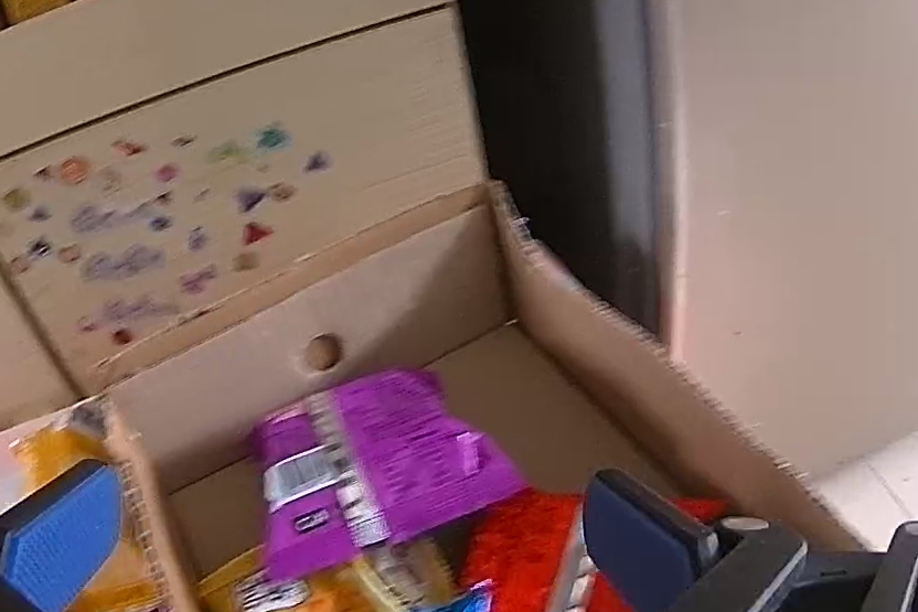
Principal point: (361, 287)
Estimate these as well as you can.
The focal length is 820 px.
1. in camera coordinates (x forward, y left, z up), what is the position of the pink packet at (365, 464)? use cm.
(29.0, -0.5, -6.5)
